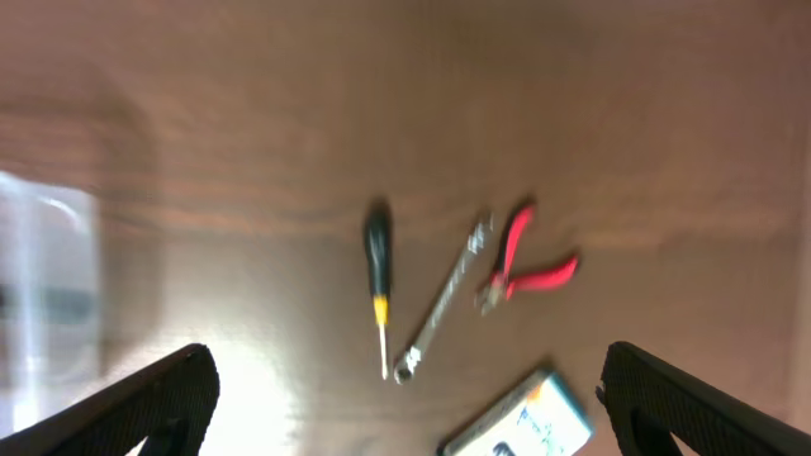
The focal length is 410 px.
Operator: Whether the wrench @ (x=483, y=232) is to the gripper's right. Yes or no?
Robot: Yes.
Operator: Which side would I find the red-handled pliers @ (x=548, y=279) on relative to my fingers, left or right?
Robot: Right.
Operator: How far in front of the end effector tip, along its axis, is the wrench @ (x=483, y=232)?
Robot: ~10.7 in.
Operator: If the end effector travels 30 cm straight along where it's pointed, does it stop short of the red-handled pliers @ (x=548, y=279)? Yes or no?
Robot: No.
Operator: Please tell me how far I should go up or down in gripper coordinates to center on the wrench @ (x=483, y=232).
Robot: Down by 3.6 in.
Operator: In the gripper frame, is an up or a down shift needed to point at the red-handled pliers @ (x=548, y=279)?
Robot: Down.
